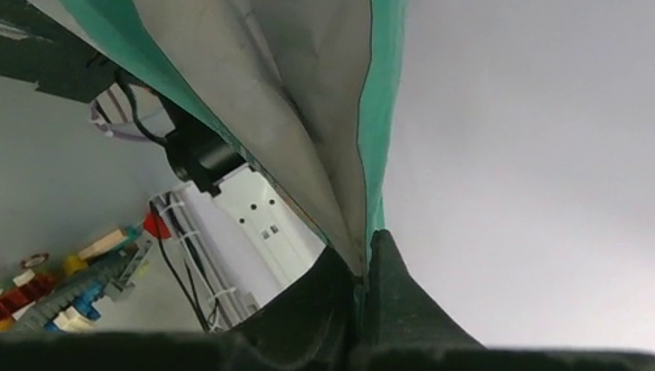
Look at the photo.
[INFO] farther target (the surface at 112,79, the surface at 5,204): The surface at 5,204.
[INFO] viewer distance to the surface at 69,305: 91.5 centimeters.
[INFO] Euclidean the surface at 5,204–the surface at 93,273: 29.1 centimeters.
[INFO] range delta the surface at 483,141 minus the surface at 312,299: 69.1 centimeters.
[INFO] farther from lens, the surface at 470,60 or the surface at 93,273: The surface at 93,273.
[INFO] est. distance the surface at 312,299 to the surface at 69,305: 92.2 centimeters.
